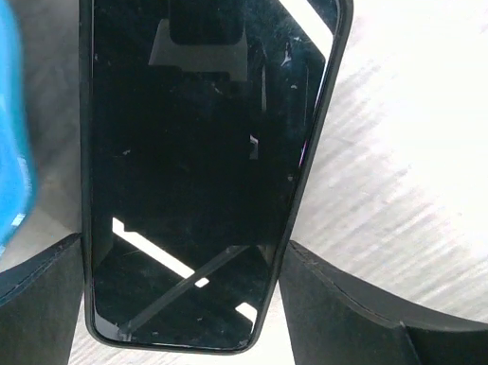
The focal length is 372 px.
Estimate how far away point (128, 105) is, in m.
0.113
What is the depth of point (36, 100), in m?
0.125
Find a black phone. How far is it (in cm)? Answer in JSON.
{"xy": [197, 148], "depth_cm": 12.0}
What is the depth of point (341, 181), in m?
0.137
